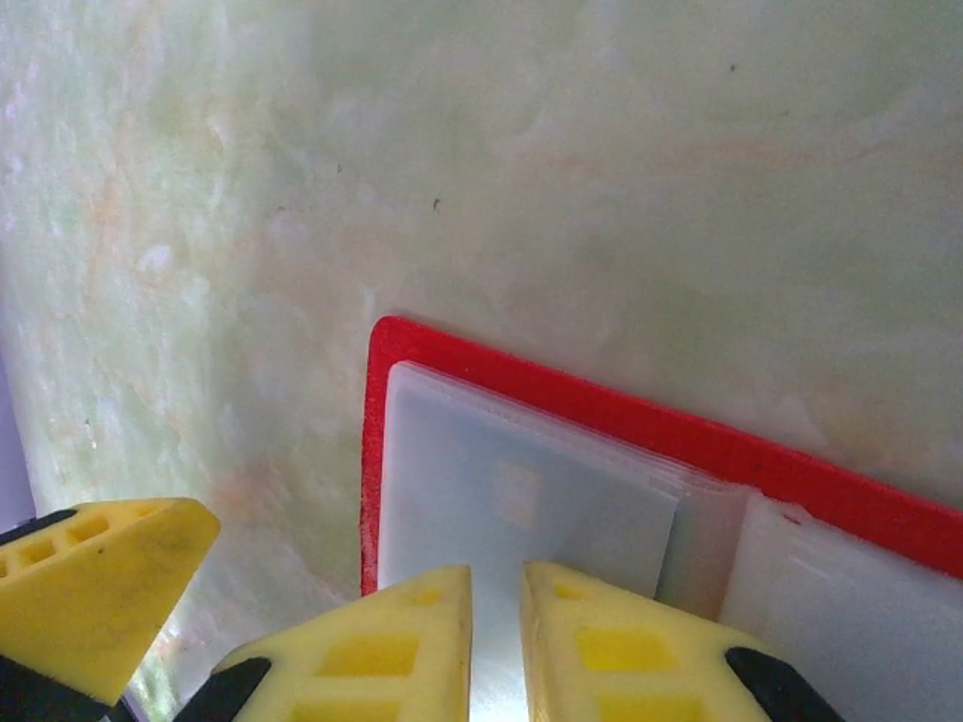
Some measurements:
Viewed through the wrist-mounted camera, the red cover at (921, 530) is displaced vertically from the gripper's boresight by 3.0 centimetres up.
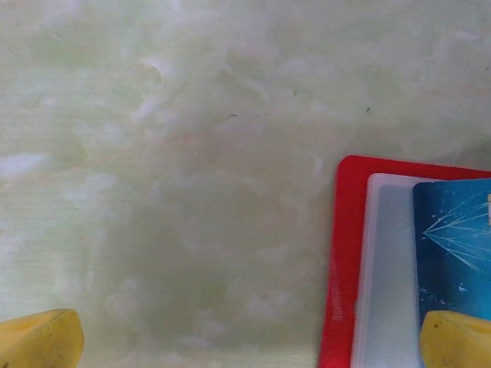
Viewed through the wrist-mounted camera, the blue card is displaced vertically from the gripper's boresight by 1.1 centimetres up.
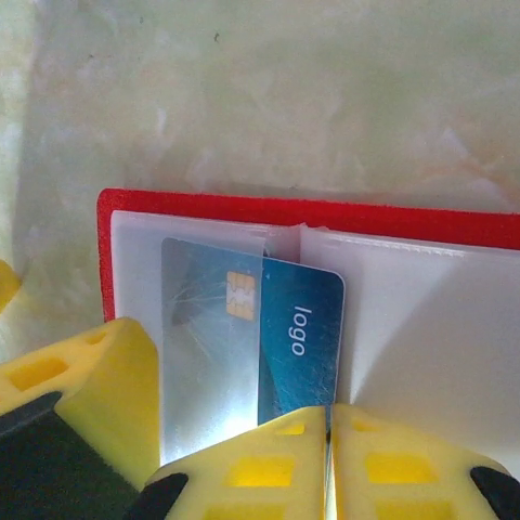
Viewed through the wrist-mounted camera, the blue-grey card at (301, 306) is displaced vertically from the gripper's boresight by 2.3 centimetres up.
